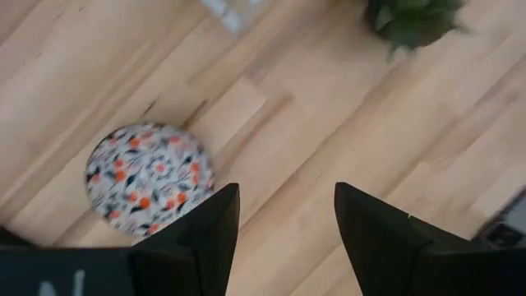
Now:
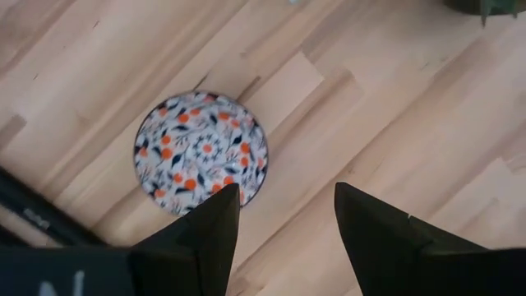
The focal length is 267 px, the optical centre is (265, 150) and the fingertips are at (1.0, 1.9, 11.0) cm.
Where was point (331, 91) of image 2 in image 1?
[274, 111]
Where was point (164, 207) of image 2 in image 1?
[119, 228]
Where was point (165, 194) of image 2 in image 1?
[120, 215]
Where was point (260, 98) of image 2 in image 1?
[206, 120]
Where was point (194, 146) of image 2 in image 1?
[147, 167]
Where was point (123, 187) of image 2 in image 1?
[78, 208]
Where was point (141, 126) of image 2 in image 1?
[91, 156]
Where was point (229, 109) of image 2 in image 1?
[178, 134]
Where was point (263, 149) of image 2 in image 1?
[209, 170]
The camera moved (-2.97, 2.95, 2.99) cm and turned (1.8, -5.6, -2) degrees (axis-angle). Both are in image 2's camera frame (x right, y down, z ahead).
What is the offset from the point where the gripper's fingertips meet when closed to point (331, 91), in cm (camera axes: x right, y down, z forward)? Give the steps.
In image 1: (274, 111)
Lens distortion: small
Without the rotation = (274, 111) rotated by (-1.8, 5.6, 2) degrees = (301, 120)
Shift in x = 301 - 331 = -30 px
Pixels from centre = 301 - 265 = 36 px
Depth = (focal length * move right - pixels from centre * move ahead) / shift = (267 * (-2.97) - 36 * 2.99) / (-30) = (-792.99 - 107.64) / (-30) = -900.63 / (-30) = 30.0 cm
Right of the camera = (x - centre x) * depth / focal length = (331 - 265) * 30.0 / 267 = 7.4 cm
Down from the camera = (y - centre y) * depth / focal length = (91 - 150) * 30.0 / 267 = -6.6 cm
Offset = (right, down, depth) - fingertips = (7.4, -6.6, 30.0) - (1.0, 1.9, 11.0) = (6.4, -8.5, 19.0) cm
Is that point where the fingertips would close? no
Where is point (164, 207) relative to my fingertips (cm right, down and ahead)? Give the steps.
In image 1: (119, 228)
Lens distortion: small
Without the rotation = (119, 228) rotated by (-1.8, 5.6, 2) degrees = (148, 229)
Shift in y = 229 - 207 = 22 px
Pixels from centre = 229 - 150 = 79 px
Depth = (focal length * move down - pixels from centre * move ahead) / shift = (267 * 2.95 - 79 * 2.99) / 22 = (787.65 - 236.21) / 22 = 551.44 / 22 = 25.1 cm
Right of the camera = (x - centre x) * depth / focal length = (164 - 265) * 25.1 / 267 = -9.5 cm
Down from the camera = (y - centre y) * depth / focal length = (207 - 150) * 25.1 / 267 = 5.4 cm
Offset = (right, down, depth) - fingertips = (-9.5, 5.4, 25.1) - (1.0, 1.9, 11.0) = (-10.5, 3.5, 14.1) cm
Is that point where the fingertips would close? no
